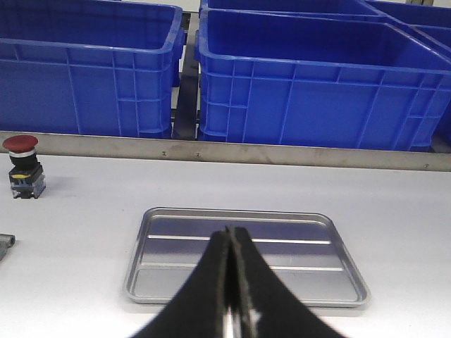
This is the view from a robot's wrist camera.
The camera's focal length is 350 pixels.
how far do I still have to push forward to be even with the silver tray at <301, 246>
25.2 cm
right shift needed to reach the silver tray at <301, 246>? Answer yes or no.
yes
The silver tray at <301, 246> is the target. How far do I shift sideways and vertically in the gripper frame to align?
right by 8.7 cm / down by 16.7 cm
